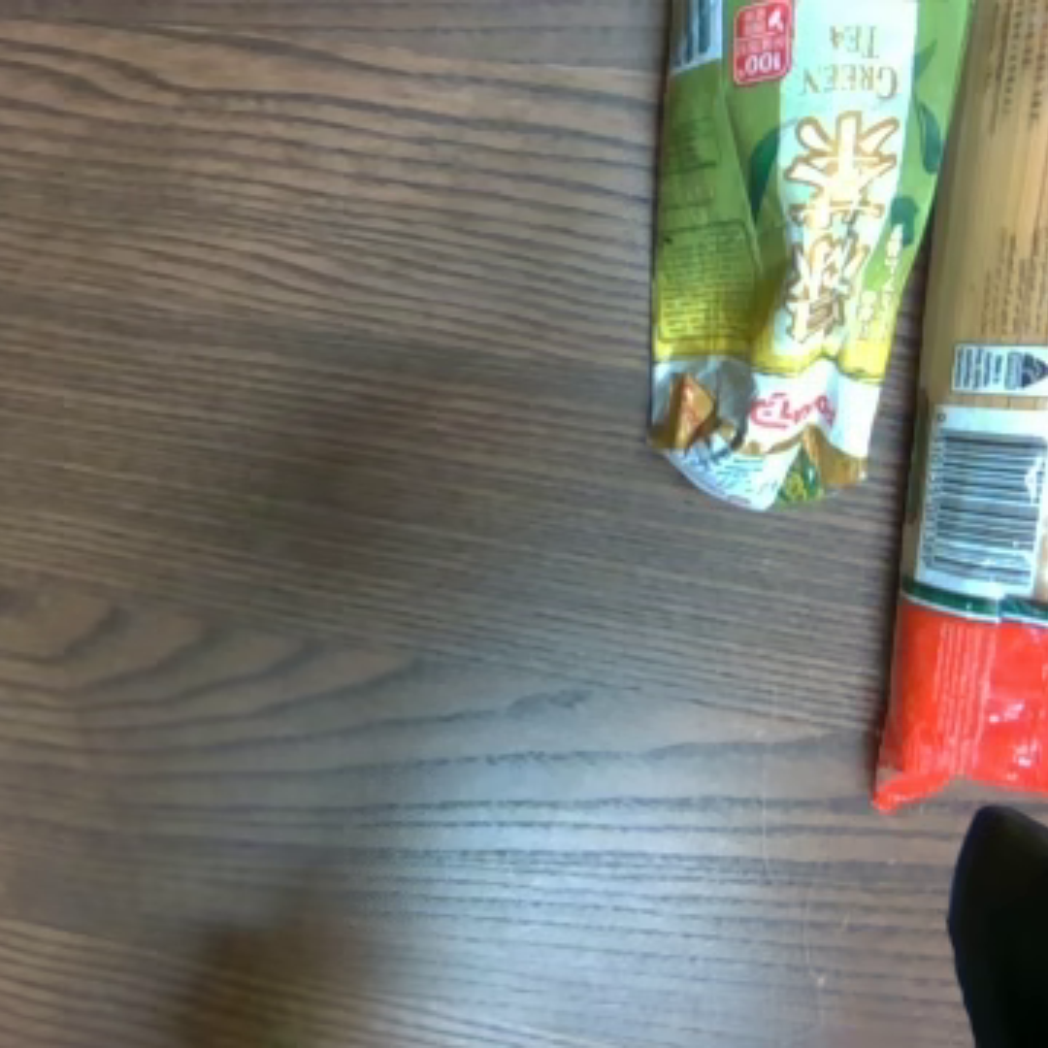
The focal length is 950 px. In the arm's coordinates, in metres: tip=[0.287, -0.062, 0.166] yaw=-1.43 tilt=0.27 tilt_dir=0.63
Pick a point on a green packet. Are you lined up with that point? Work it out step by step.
Green packet: at (816, 82)
Going straight down, the gripper lands at: (519, 513)
Gap right in the picture ≈ 0.059 m
Gap up in the picture ≈ 0.101 m
Picture right, in the arm's axes = (cos(yaw), sin(yaw)) = (cos(-1.43), sin(-1.43)) = (0.140, -0.990)
Picture up, in the arm's axes = (-sin(yaw), cos(yaw)) = (0.990, 0.140)
Move = gap right × picture right + gap up × picture up = 0.059 × (0.140, -0.990) + 0.101 × (0.990, 0.140) = (0.108, -0.044) m
Goal = tip + move = (0.287, -0.062) + (0.108, -0.044) = (0.395, -0.106) m
Distance to move = √(0.108² + (-0.044)²) = 0.117 m
Lined up (within 0.02 m)? 0.117 ≥ 0.02, so no
